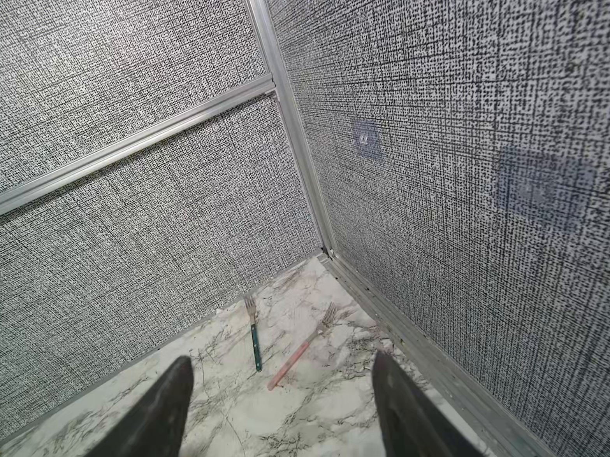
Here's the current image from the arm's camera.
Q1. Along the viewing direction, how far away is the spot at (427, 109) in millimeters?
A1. 313

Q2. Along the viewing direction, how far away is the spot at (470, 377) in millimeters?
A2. 503

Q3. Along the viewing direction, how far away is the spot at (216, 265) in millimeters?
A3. 737

